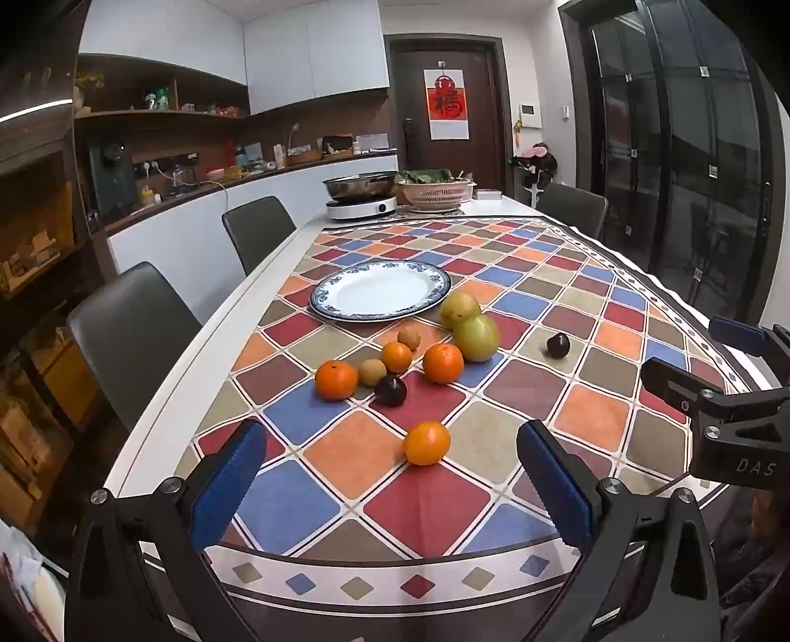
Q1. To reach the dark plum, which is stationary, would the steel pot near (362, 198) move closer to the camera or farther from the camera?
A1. closer

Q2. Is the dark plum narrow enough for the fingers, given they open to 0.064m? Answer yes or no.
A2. Yes.

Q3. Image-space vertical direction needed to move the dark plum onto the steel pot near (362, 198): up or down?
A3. up

